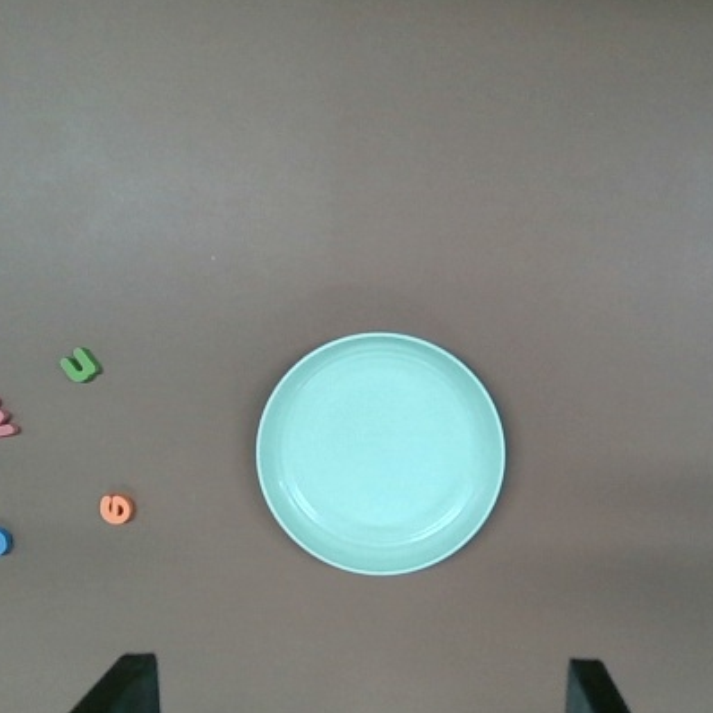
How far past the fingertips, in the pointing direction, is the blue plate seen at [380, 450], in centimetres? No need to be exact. About 41 cm
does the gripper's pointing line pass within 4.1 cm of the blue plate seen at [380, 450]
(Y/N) Y
